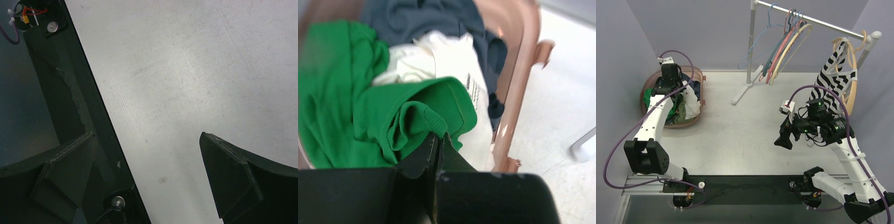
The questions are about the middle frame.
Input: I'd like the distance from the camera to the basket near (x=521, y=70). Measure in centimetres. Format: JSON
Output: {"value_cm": 27.9}
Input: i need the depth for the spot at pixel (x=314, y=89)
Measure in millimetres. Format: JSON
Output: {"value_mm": 244}
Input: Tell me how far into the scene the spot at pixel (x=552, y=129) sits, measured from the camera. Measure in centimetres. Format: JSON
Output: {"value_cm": 37.1}
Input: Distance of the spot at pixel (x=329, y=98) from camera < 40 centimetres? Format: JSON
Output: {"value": true}
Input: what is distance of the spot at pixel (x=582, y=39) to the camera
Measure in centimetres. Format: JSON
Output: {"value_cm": 38.5}
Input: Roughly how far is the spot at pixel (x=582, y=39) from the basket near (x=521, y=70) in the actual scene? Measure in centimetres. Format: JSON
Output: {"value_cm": 22.3}
